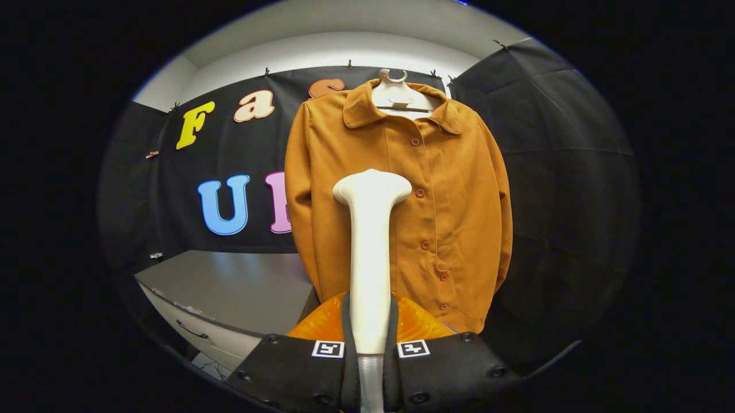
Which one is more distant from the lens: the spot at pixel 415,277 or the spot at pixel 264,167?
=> The spot at pixel 264,167 is deeper.
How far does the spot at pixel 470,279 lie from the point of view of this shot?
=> Depth: 32.7 cm.
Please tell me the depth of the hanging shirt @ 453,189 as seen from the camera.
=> About 32.8 cm from the camera.
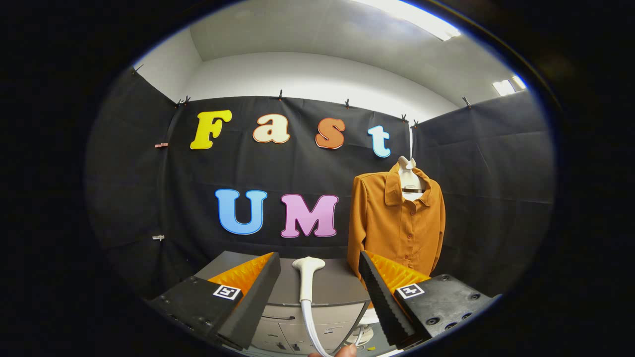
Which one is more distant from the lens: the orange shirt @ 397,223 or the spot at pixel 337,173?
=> The spot at pixel 337,173 is deeper.
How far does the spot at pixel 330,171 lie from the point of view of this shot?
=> Depth: 104.7 cm.
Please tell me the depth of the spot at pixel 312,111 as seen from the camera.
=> About 103.9 cm from the camera.
